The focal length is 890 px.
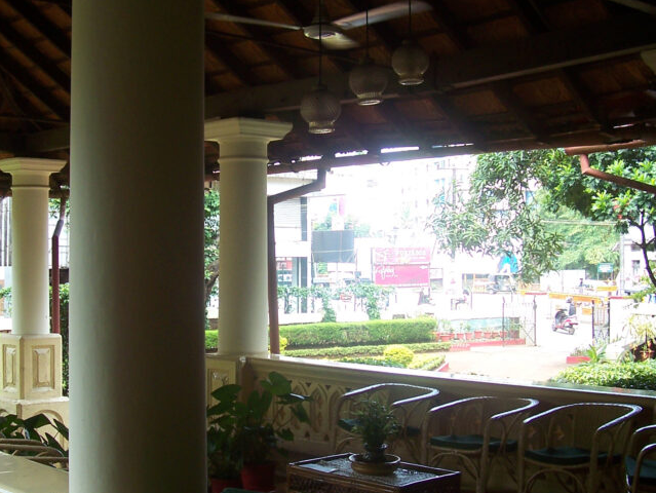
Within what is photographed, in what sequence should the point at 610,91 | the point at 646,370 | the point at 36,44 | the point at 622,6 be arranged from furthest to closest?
the point at 646,370, the point at 36,44, the point at 610,91, the point at 622,6

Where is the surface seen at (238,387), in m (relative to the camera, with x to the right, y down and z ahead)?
(-0.55, 0.86, 5.43)

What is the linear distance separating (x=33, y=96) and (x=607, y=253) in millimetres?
19045

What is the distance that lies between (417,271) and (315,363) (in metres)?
21.4

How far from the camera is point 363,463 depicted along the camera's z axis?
4875 mm

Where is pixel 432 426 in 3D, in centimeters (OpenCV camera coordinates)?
(75, 130, 652)

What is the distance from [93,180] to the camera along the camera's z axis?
2837 millimetres

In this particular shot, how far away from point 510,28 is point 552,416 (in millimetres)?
2735

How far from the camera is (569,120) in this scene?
7.81 metres

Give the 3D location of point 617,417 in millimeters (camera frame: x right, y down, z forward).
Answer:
(1822, 1081, 5785)

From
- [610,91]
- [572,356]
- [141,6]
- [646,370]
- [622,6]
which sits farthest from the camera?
[572,356]

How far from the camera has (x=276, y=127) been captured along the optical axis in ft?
26.2

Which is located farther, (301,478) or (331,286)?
(331,286)

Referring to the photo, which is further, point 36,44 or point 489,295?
point 489,295

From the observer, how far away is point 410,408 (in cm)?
641

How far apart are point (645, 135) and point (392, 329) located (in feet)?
52.6

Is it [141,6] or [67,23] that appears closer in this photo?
[141,6]

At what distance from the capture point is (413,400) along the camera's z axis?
620 centimetres

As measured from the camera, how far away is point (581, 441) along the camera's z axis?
6.06 m

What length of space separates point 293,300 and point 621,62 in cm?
1954

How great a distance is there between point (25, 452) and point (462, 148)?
5.27 metres

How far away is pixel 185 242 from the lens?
9.51 feet

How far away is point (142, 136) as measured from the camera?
2826mm
